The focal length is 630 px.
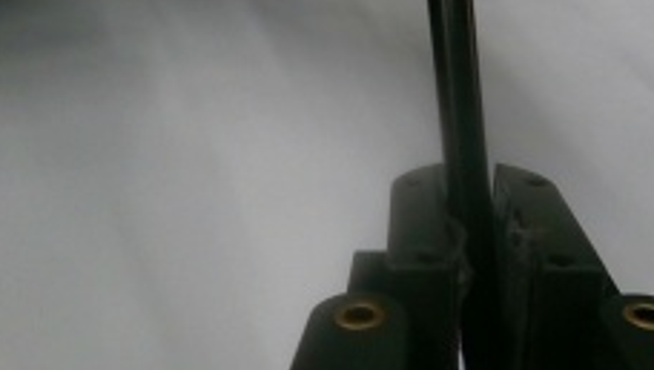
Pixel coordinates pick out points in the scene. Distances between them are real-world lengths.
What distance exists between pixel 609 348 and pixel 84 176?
0.757 feet

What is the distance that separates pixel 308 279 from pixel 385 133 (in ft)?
0.24

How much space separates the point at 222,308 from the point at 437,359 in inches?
5.84

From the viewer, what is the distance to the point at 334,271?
219mm

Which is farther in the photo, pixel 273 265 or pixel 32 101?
pixel 32 101

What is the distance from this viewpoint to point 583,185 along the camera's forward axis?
23.0 centimetres

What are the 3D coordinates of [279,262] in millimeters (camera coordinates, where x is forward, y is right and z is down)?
(224, -16, 27)

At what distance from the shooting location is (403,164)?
24.5cm

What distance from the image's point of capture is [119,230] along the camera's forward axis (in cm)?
24.0

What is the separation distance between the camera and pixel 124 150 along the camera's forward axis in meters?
0.26

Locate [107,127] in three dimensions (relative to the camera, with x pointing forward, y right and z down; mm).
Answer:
(273, -90, -24)

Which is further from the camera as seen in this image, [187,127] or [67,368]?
[187,127]

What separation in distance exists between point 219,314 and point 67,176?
0.09 meters

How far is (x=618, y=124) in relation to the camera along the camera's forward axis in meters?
0.25

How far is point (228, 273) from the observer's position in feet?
0.73

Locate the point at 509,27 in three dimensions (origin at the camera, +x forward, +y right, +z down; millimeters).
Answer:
(289, 87, -75)

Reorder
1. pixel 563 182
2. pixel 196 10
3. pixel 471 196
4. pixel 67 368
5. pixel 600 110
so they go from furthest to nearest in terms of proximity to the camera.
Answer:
pixel 196 10 → pixel 600 110 → pixel 563 182 → pixel 67 368 → pixel 471 196

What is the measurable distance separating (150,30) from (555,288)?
0.908 ft

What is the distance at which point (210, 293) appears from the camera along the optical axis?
219 millimetres

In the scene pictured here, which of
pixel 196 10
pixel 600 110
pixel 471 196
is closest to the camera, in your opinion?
pixel 471 196

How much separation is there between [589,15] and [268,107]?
160 mm

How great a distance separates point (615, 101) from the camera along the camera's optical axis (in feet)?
0.83
